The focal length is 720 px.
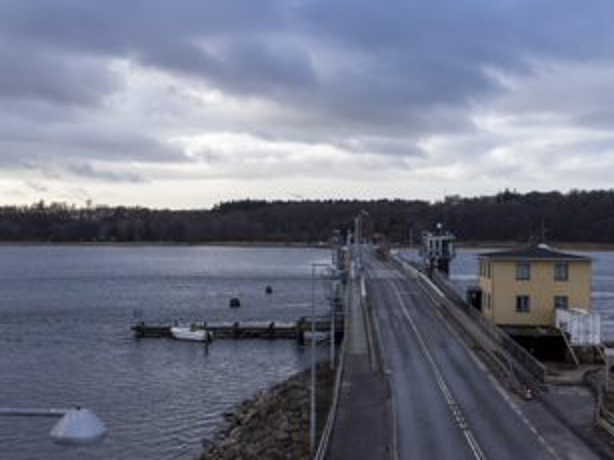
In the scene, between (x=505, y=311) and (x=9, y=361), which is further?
(x=9, y=361)

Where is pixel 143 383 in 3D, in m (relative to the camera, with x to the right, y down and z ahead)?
(-11.96, 11.23, 53.13)

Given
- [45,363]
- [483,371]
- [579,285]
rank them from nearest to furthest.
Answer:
[483,371], [579,285], [45,363]

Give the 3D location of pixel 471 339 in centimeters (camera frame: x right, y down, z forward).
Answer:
(1083, 723, 4751)

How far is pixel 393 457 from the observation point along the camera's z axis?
2493cm

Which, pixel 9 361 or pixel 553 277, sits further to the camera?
pixel 9 361

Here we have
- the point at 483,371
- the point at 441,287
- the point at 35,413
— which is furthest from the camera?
the point at 441,287

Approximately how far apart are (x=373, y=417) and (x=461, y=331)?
22.2m

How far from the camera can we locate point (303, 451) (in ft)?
89.7

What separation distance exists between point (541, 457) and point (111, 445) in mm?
23176

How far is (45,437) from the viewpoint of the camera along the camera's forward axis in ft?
128

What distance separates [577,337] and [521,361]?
5732mm

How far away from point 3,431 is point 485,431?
2649cm

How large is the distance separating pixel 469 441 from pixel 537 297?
73.6 ft

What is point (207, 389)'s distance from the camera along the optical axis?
171 ft

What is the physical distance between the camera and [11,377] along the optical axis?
5406 centimetres

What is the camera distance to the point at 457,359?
4198 centimetres

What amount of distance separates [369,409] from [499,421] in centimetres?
554

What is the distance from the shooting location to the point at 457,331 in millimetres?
51138

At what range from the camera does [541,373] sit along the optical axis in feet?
114

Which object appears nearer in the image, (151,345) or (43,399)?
(43,399)

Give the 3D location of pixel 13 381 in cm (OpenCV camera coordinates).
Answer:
(-2122, 1096, 5270)

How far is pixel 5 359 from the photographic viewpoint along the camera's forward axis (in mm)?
61343
